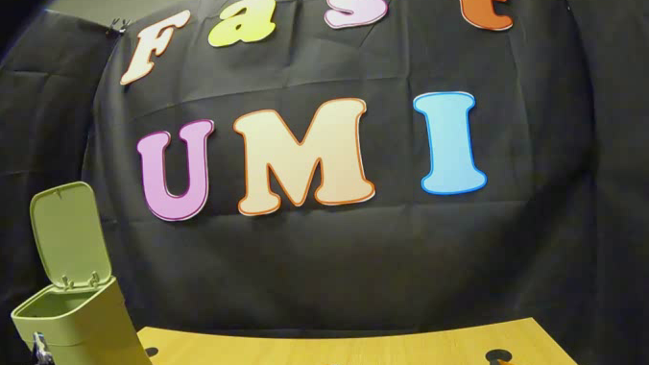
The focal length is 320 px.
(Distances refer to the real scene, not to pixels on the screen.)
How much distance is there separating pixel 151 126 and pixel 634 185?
1.41 meters

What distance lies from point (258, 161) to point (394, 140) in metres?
0.35

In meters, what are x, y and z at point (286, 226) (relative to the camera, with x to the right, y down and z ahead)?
(-0.096, 0.120, 0.792)

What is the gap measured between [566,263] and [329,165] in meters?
0.70

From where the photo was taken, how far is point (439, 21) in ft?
2.64

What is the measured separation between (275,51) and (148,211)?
652 millimetres

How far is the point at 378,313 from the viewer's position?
725 mm

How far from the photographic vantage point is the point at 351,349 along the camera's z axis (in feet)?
1.94

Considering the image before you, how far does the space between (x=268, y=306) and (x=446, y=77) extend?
839mm

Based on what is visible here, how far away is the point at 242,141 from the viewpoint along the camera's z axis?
2.787ft

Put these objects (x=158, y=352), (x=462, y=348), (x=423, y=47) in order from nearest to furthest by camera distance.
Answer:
(x=462, y=348) < (x=158, y=352) < (x=423, y=47)

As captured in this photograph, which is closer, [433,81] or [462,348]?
[462,348]

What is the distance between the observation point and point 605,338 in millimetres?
515

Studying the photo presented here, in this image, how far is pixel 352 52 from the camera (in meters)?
0.83

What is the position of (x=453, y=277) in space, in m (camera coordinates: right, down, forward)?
(0.315, 0.258, 0.697)

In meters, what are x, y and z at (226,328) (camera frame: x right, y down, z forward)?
(-0.313, 0.449, 0.806)

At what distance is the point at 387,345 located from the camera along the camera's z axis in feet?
1.91

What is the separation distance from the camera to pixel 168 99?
3.064 feet

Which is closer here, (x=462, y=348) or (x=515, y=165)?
(x=462, y=348)

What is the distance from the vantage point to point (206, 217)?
2.766ft

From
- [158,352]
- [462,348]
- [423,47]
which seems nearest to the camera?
[462,348]

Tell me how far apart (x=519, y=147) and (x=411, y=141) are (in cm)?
28.2

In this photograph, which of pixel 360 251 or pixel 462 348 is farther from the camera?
pixel 360 251
